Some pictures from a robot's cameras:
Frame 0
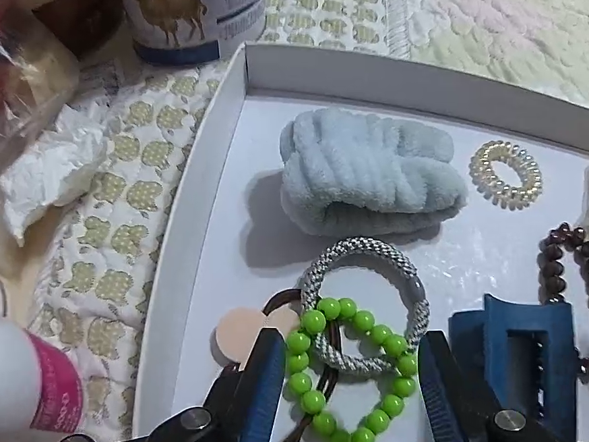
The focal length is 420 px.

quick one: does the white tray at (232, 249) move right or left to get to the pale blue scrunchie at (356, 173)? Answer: right
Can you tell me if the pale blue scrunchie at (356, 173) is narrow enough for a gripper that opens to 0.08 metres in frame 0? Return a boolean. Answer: True
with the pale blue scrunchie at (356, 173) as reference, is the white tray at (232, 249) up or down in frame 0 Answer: down
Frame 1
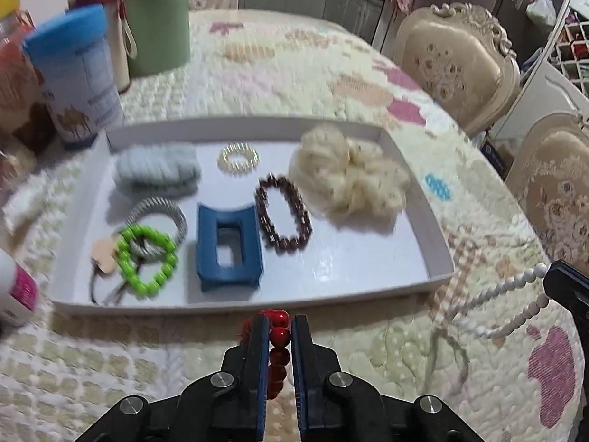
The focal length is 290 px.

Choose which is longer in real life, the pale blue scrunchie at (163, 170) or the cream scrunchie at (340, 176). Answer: cream scrunchie
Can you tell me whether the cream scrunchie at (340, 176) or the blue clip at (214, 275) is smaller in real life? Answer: blue clip
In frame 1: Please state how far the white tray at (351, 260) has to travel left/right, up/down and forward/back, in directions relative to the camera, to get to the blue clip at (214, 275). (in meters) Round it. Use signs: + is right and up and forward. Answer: [-0.11, -0.01, -0.05]
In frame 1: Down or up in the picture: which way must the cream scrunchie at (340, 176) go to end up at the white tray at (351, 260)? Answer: down
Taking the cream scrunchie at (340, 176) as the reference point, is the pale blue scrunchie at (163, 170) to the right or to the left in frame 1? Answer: left
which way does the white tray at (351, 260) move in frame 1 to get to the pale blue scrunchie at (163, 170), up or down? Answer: up
